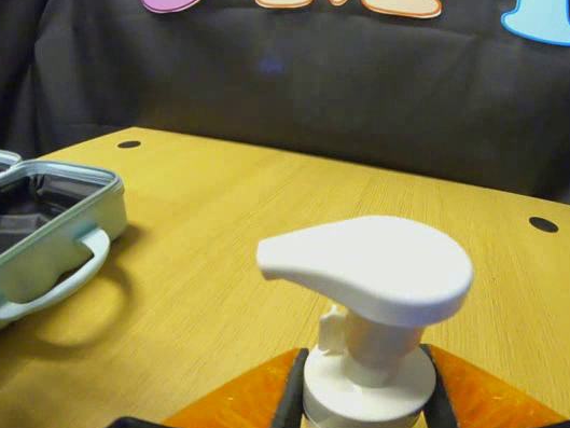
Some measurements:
The 3D distance between the wooden table located at <275, 204> and the white pump bottle located at <367, 291> comes to 45 cm.
The 3D distance between the spot at pixel <120, 3> and the spot at pixel <346, 196> comes to 86 cm.
The 3D distance between the spot at pixel <85, 323> and the spot at pixel <233, 180> comes to 39 cm.
The 3D distance between the spot at pixel <176, 239> and the spot at pixel <403, 257> comes to 38 cm.
The camera sees the spot at pixel <380, 328> at a depth of 8 cm.
